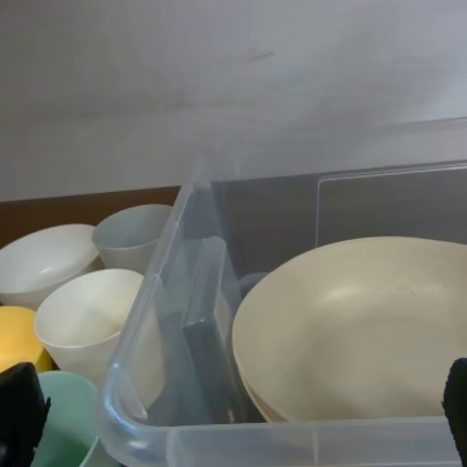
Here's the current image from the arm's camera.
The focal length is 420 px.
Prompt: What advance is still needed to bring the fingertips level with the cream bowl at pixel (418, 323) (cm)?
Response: 17.7 centimeters more.

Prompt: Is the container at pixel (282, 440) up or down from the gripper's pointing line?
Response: In the gripper frame, the vertical direction toward the container at pixel (282, 440) is down.

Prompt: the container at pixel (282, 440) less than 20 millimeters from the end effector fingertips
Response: no

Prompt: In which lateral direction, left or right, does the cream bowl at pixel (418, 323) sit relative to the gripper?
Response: It's right for the cream bowl at pixel (418, 323).

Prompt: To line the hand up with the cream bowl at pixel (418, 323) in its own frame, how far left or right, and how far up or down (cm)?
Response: You'd move 12.4 centimeters to the right and 12.1 centimeters down.

